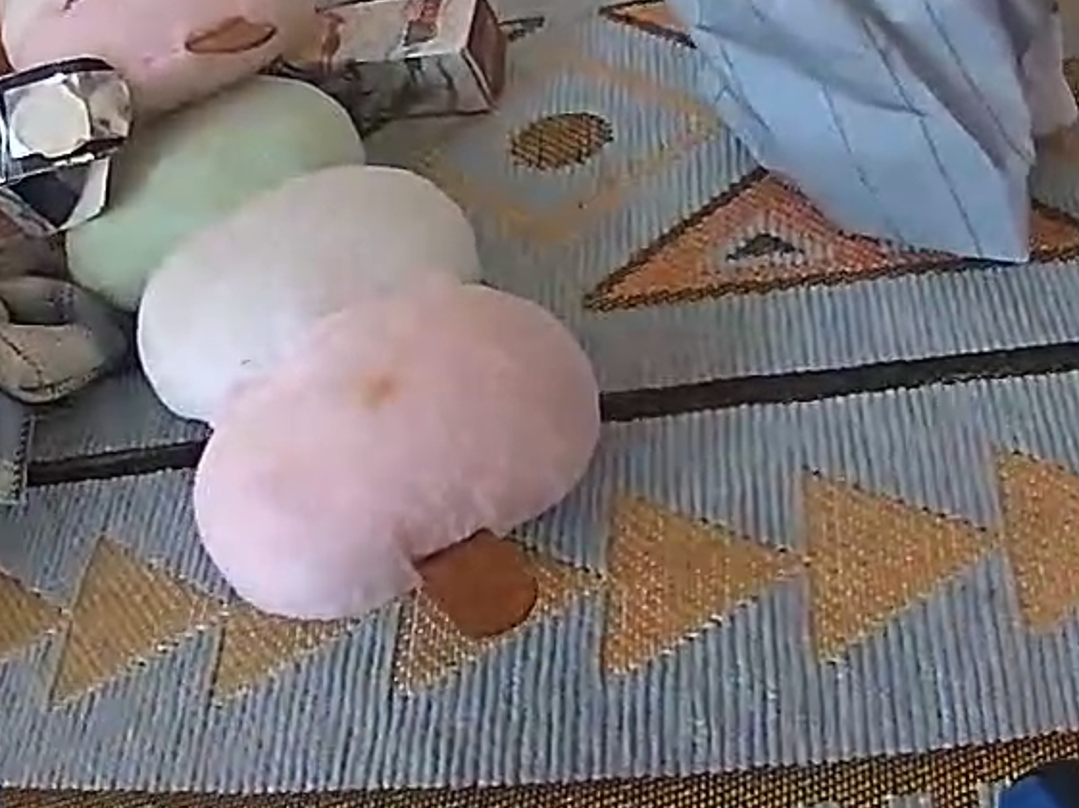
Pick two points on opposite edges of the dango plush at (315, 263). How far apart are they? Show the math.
True span: about 5.2 cm
Edges: (139, 357), (447, 194)
Span in the image = sqrt((447 - 139)^2 + (357 - 194)^2) = 348 px
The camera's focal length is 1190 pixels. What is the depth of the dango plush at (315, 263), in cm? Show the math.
Depth = focal length * true span / span in the image = 1190 * 5.2 / 348 = 17.8 cm
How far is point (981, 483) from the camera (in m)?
0.149
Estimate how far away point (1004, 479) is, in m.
0.149
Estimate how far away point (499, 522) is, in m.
0.144
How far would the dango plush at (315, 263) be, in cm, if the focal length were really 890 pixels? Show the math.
Depth = focal length * true span / span in the image = 890 * 5.2 / 348 = 13.3 cm
